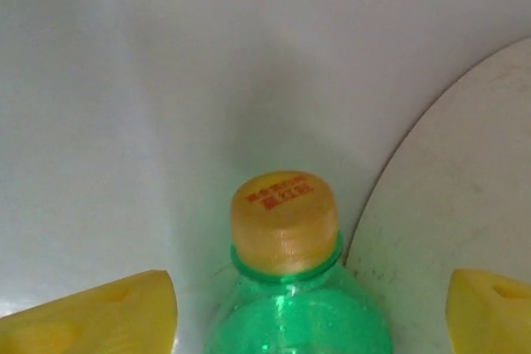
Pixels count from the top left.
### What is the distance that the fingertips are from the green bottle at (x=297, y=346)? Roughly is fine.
4 cm

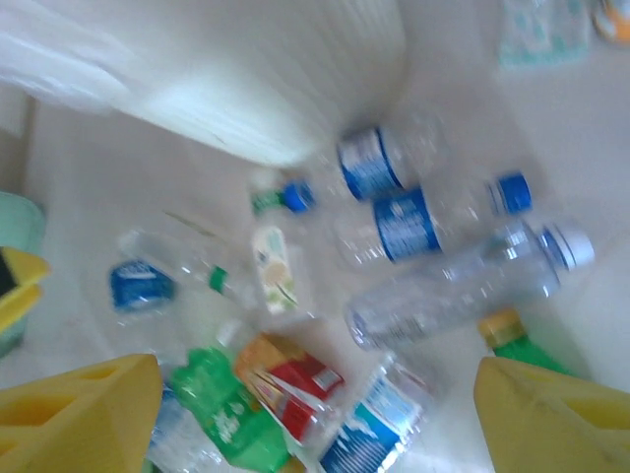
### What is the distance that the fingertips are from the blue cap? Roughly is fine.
25 cm

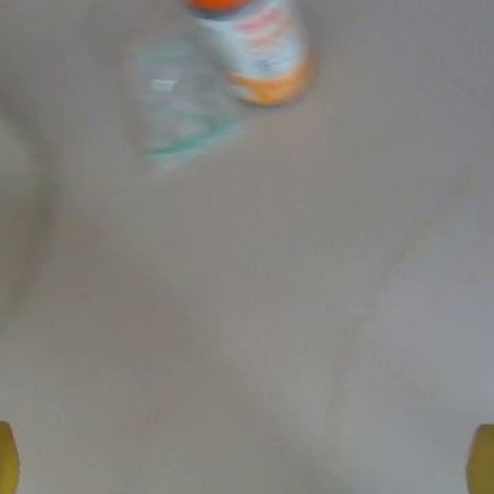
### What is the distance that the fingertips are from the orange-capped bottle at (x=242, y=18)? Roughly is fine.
23 cm

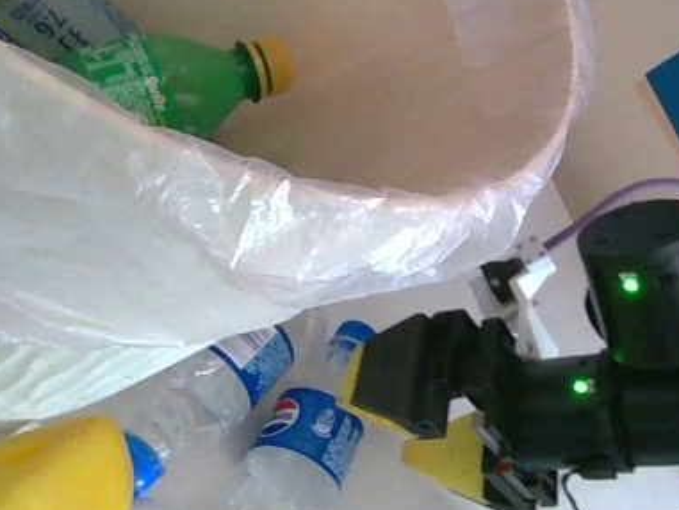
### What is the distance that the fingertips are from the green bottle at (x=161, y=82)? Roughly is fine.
26 cm

